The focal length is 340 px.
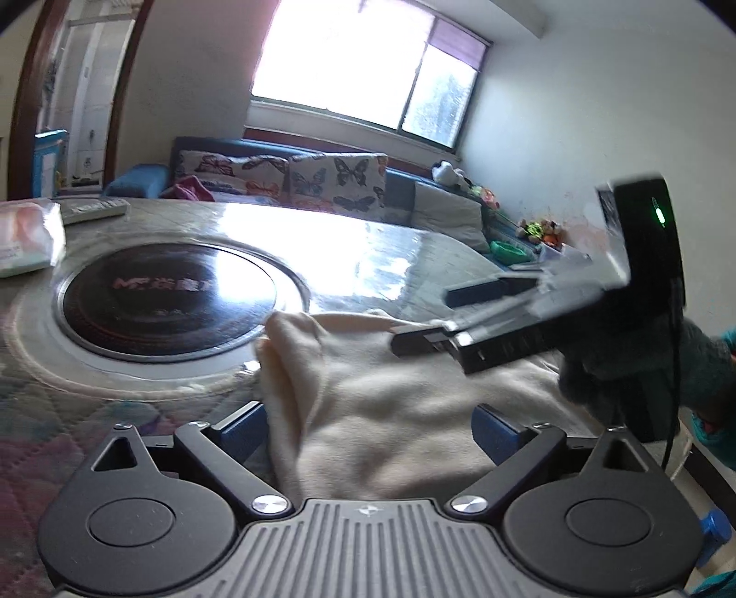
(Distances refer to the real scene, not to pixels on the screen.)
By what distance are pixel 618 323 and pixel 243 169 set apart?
1.836 metres

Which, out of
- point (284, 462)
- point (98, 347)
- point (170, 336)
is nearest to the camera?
point (284, 462)

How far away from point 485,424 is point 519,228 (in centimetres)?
248.5

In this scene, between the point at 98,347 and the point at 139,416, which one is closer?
the point at 139,416

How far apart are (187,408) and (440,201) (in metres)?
2.286

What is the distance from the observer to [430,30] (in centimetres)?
218.9

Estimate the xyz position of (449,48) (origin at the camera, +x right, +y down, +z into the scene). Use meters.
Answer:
(0.732, -2.521, 2.342)

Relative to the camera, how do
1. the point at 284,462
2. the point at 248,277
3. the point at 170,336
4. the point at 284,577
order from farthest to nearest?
the point at 248,277, the point at 170,336, the point at 284,462, the point at 284,577

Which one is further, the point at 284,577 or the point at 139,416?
the point at 139,416

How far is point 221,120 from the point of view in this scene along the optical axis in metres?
1.589

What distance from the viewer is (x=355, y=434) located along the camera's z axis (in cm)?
16.8

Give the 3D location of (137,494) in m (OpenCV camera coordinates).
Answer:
(-0.048, 0.036, 0.052)

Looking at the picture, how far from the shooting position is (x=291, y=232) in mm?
505

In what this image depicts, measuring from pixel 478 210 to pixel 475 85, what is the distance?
62.20 inches

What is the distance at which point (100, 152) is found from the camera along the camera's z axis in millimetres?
2457

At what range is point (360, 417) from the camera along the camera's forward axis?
0.178m

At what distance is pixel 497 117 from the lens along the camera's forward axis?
8.254 ft

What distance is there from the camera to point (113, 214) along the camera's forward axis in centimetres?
38.8

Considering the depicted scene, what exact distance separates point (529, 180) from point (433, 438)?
274.1 cm

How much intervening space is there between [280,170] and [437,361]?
5.819 ft

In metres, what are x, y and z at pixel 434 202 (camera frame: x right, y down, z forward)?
(0.438, -0.805, 2.196)

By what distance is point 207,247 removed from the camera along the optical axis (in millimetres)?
384

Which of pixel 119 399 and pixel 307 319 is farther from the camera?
pixel 307 319
